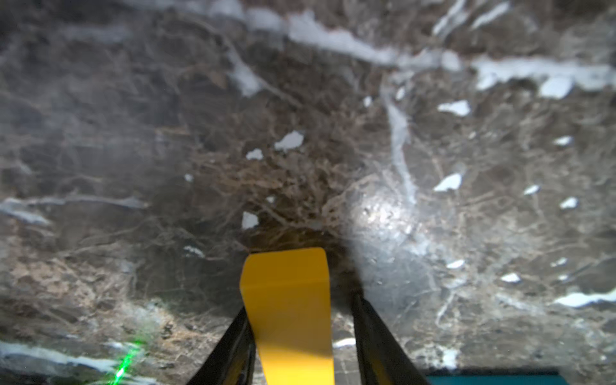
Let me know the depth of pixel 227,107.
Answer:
2.4 in
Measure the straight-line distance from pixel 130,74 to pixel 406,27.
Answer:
2.8 in
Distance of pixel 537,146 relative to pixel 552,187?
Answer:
0.7 in
